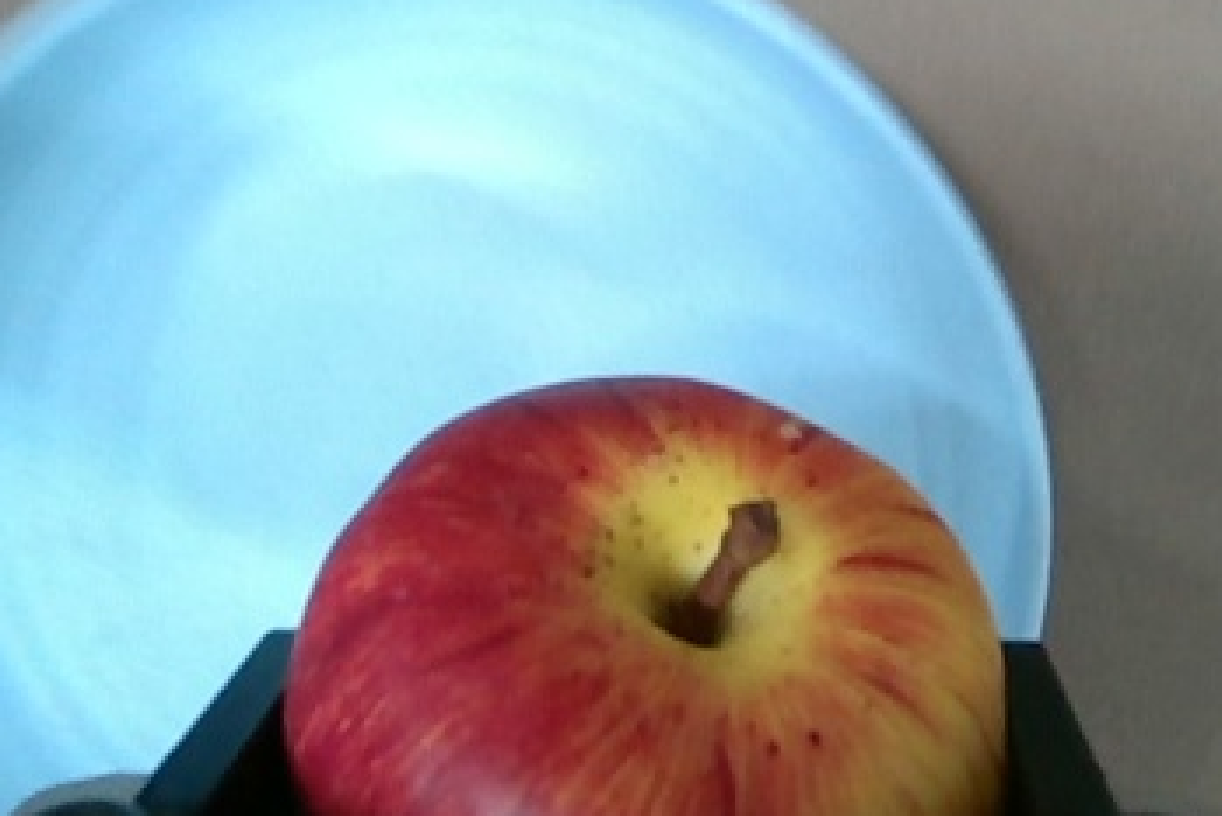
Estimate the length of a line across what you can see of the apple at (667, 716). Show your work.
Real size ≈ 6.8 cm
Endpoints: (285, 716), (1003, 716)
Apparent size = 1003 - 285 = 718 px
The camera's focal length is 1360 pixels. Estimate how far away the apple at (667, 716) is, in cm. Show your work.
Distance from the camera = focal length · real size / apparent size = 1360 · 6.8 / 718 = 12.9 cm
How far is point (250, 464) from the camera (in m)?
0.23
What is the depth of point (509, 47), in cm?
21.6
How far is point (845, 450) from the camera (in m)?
0.14
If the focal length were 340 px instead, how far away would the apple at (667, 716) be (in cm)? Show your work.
Distance from the camera = focal length · real size / apparent size = 340 · 6.8 / 718 = 3.2 cm
